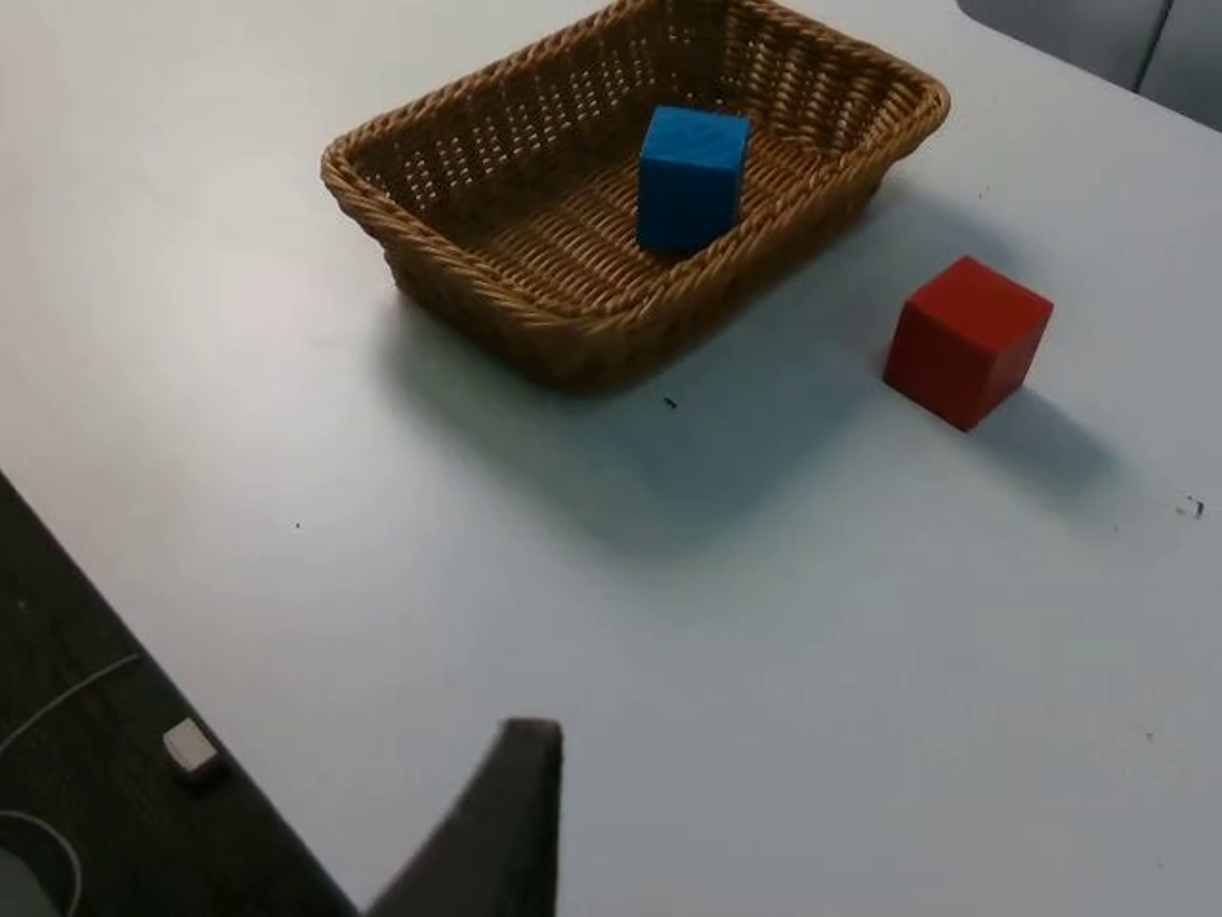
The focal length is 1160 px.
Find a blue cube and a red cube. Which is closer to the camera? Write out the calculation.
Blue cube: pixel (688, 178), depth ≈ 57.1 cm
Red cube: pixel (967, 341), depth ≈ 51.2 cm
Comparison: 51.2 < 57.1
Closer to the camera: red cube
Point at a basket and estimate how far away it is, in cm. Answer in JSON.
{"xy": [501, 289], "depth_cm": 49.2}
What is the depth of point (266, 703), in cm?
43.6
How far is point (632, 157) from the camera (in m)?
0.66
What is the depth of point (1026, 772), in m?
0.43
